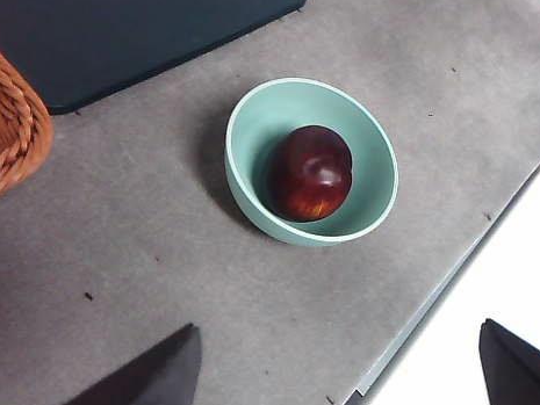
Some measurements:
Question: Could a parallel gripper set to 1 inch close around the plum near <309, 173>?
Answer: Nope.

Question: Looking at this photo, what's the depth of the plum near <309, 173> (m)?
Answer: About 0.339 meters.

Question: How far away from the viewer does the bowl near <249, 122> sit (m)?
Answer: About 0.361 meters.

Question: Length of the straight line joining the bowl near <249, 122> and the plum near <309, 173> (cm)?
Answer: About 6.0 centimeters.

